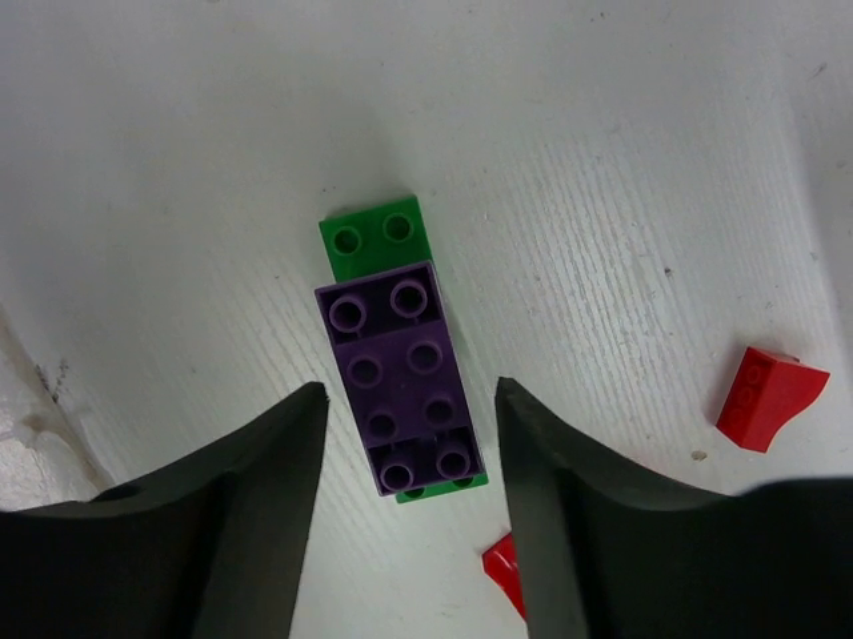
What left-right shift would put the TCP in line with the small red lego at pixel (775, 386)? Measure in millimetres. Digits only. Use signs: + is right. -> 116
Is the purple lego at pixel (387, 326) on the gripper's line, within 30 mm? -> yes
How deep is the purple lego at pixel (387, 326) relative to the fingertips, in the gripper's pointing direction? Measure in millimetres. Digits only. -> 8
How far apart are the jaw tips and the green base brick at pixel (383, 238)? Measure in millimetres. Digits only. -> 45
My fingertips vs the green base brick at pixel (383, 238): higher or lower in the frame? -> lower
